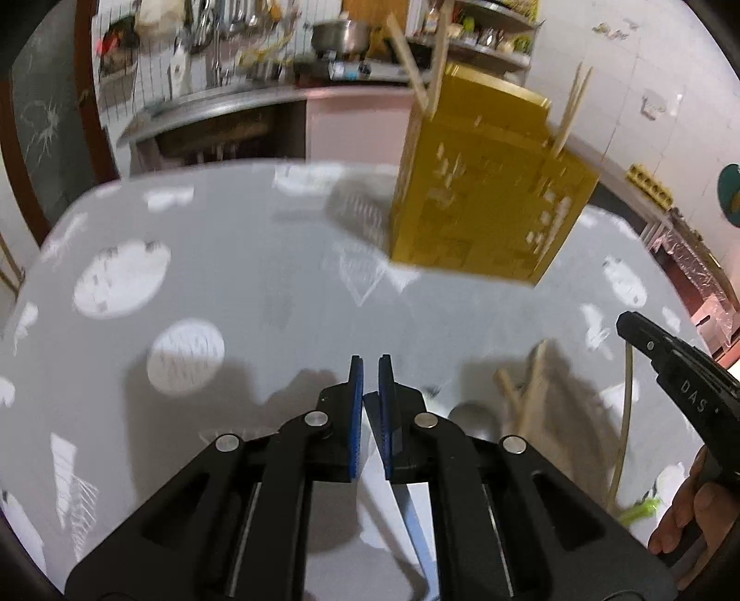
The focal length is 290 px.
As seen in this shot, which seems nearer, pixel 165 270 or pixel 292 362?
pixel 292 362

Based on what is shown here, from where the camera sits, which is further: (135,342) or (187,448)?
(135,342)

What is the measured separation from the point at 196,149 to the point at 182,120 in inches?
6.36

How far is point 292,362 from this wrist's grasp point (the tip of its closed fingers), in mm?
63

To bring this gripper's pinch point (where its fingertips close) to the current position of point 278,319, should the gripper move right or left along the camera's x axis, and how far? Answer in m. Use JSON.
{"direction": "left", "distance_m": 0.062}

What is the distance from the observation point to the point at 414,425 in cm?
7.2

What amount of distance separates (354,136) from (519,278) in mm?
989

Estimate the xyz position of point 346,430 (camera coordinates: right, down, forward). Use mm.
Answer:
(-6, 36, 70)

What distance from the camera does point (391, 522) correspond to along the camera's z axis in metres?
0.115

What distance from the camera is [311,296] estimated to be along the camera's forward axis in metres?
0.204

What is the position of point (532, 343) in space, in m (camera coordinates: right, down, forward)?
(0.130, 0.039, 0.201)

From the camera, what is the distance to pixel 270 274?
8.33 inches

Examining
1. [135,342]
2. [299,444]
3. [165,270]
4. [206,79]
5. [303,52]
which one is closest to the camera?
[299,444]

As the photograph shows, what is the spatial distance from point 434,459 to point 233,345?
153mm

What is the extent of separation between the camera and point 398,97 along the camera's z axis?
0.974m

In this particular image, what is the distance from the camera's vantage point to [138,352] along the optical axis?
15.1 cm

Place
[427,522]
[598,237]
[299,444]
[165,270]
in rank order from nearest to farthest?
[299,444] → [427,522] → [165,270] → [598,237]

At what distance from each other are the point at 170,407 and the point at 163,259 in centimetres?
14.0

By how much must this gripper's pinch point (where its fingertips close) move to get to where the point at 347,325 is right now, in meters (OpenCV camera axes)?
(-0.015, -0.014, 0.062)

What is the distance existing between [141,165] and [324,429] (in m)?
0.908

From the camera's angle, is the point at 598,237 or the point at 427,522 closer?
the point at 427,522

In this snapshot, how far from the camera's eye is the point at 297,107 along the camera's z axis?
0.798m

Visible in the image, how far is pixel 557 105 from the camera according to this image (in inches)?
46.29

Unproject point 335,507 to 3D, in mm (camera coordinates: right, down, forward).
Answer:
(-18, 111, 118)

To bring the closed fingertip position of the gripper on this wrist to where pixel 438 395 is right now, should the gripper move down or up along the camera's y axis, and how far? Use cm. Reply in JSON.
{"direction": "down", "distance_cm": 2.8}

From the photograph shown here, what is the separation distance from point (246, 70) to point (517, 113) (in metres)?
1.279

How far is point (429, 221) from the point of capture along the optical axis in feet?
0.674
